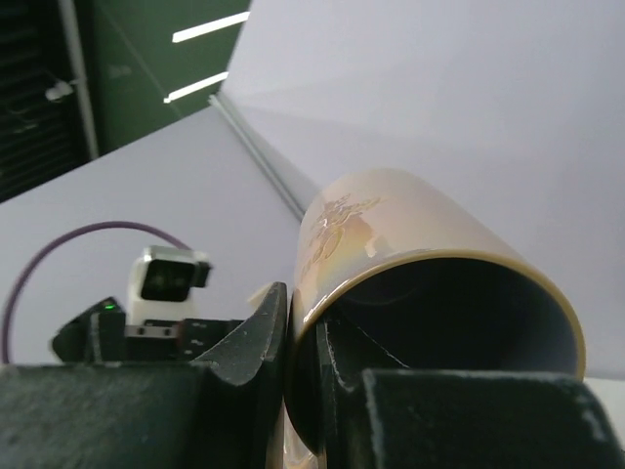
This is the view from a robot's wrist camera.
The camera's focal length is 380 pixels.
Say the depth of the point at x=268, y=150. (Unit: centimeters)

103.5 centimeters

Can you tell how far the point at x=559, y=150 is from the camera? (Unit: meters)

0.506 meters

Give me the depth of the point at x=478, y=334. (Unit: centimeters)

15.6 centimeters

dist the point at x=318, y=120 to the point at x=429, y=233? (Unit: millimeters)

754 millimeters

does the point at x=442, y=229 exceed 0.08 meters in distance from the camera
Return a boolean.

true

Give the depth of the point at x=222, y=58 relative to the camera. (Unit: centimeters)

136.4 centimeters

